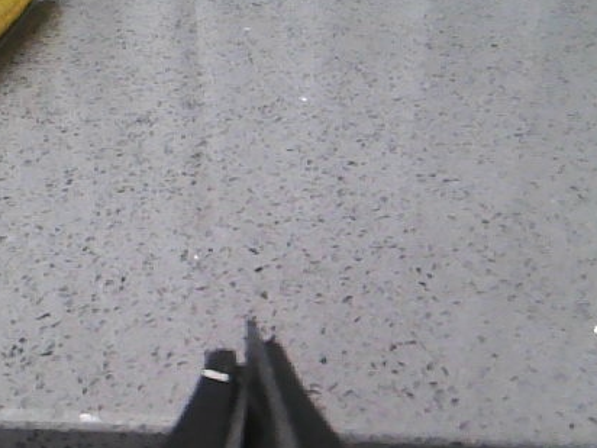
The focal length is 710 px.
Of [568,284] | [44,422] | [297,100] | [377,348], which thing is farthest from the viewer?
[297,100]

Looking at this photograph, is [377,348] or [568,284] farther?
[568,284]

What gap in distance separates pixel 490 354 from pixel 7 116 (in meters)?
0.206

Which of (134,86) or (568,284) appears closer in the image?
(568,284)

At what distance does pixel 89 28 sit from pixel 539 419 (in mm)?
285

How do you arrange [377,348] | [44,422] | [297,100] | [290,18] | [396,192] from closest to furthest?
[44,422] < [377,348] < [396,192] < [297,100] < [290,18]

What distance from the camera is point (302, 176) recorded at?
0.824 feet

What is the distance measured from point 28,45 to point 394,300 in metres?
0.235

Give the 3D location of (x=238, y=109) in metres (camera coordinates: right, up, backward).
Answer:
(-0.025, 0.047, -0.289)

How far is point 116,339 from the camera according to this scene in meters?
0.187

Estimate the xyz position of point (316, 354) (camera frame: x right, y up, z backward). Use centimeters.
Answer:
(0.5, -3.3, -18.6)

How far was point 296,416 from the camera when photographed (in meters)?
0.090

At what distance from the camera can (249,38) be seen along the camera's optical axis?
34.8 centimetres

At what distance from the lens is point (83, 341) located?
7.33 inches

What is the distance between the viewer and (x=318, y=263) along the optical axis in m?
0.214

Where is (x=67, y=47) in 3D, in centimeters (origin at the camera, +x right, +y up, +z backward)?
(-11.2, 8.6, -33.6)

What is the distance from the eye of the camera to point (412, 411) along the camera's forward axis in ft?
0.568

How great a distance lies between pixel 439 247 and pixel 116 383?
0.342 ft

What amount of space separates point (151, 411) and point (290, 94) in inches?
6.57

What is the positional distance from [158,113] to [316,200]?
0.087 meters

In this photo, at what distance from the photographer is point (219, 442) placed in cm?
8.4

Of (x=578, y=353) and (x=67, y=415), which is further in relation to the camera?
(x=578, y=353)

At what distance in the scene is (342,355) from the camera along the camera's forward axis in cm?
18.5
